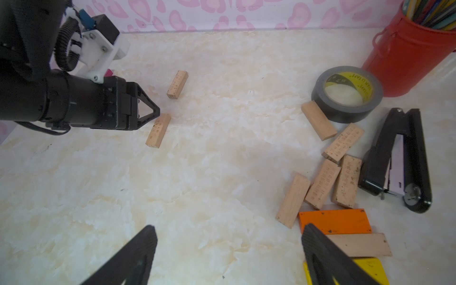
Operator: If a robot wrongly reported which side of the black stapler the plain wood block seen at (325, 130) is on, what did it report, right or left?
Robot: right
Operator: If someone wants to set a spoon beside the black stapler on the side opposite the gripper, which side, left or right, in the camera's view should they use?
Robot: right
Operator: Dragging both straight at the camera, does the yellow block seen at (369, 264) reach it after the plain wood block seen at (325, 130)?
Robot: no
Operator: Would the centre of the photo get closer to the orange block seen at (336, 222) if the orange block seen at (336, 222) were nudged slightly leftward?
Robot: yes
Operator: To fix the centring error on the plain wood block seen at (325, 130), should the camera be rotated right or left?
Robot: right
